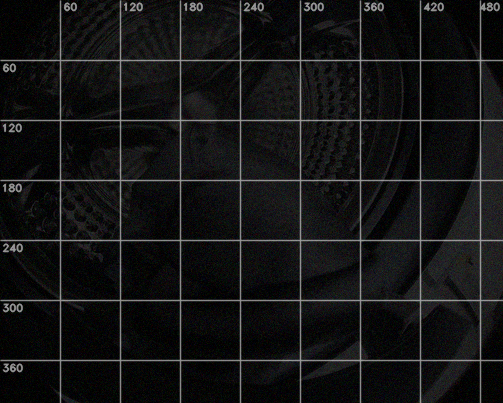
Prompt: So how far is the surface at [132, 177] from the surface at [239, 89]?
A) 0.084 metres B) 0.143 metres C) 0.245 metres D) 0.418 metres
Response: C)

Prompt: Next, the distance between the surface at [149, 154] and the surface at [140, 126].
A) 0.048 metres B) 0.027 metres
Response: A)

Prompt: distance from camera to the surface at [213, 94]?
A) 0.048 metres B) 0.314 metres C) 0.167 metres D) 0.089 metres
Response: C)

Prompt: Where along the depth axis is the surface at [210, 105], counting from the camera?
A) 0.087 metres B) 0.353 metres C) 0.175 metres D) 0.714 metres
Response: C)

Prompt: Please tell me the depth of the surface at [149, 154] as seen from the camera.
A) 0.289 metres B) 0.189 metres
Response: B)

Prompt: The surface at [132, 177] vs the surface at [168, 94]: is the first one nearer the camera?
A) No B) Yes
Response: A)

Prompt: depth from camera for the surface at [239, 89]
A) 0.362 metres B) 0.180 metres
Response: B)

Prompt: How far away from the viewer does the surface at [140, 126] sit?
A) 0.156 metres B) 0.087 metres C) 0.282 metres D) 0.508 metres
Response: A)

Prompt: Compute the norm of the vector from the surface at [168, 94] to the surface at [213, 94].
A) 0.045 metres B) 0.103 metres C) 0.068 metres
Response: C)

